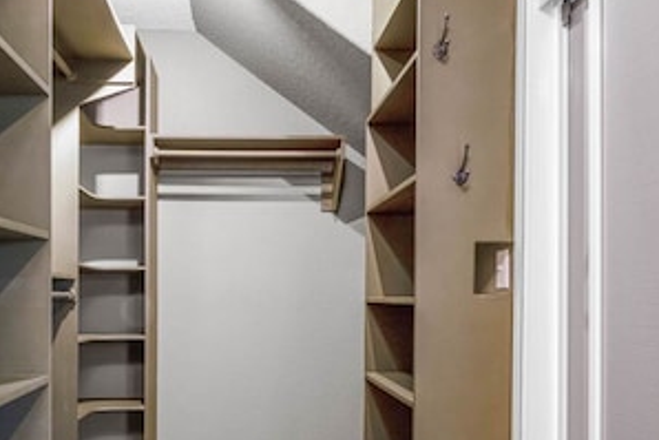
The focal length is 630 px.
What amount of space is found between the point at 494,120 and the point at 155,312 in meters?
2.11

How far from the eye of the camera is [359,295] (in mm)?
3557

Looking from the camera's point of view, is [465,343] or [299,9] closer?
[465,343]

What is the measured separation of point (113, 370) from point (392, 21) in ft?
7.36

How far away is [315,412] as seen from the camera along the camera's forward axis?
3460 millimetres

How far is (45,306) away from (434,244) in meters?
1.09

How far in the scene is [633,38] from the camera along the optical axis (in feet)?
5.00

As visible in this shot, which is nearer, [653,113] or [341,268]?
[653,113]

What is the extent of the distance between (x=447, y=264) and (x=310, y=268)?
5.53 ft

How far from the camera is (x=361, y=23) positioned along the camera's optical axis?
2811mm

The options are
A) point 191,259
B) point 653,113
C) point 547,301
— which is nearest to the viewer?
point 653,113

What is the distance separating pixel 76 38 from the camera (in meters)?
2.65

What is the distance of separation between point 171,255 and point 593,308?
7.70 ft

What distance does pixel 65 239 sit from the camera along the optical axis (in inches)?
105

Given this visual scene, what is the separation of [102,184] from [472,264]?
224cm

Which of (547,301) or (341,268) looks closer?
(547,301)

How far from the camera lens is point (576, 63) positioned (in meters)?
1.82

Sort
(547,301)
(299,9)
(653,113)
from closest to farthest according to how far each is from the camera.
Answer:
(653,113), (547,301), (299,9)

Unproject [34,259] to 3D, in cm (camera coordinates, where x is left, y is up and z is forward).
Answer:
(73, -10, 146)

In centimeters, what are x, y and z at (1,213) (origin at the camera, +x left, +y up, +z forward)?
(79, 2, 144)

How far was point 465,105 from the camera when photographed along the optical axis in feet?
6.38

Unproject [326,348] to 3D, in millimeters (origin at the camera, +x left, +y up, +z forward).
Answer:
(35, -719, 3499)

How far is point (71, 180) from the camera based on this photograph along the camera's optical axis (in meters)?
2.65
